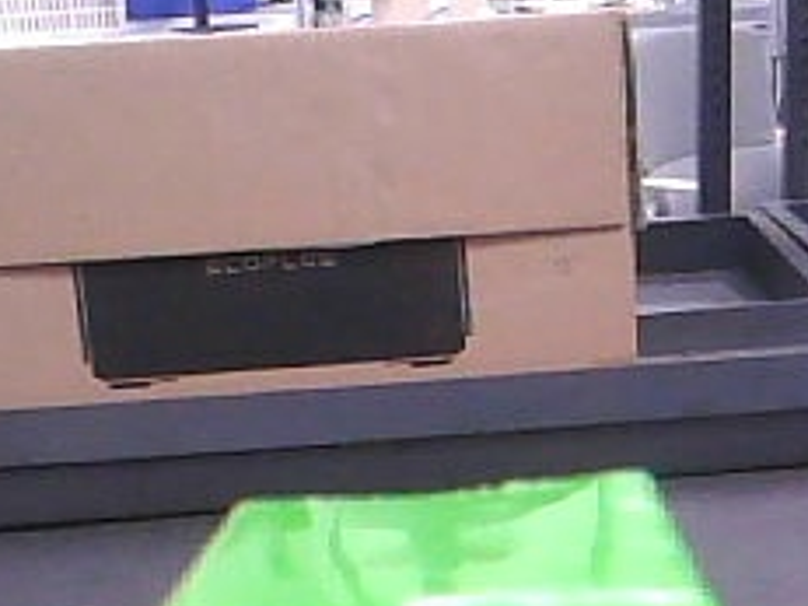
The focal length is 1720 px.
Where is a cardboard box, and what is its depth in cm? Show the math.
Location: (257, 208)
Opposite edges: (243, 34), (266, 387)
Size in the image = √((266 - 243)² + (387 - 34)²) = 354 px
Real size ≈ 20.6 cm
Distance from the camera = focal length · real size / size in the image = 1720 · 20.6 / 354 = 100.1 cm
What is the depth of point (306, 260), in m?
1.033
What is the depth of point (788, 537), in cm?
97.2
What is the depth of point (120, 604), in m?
0.939
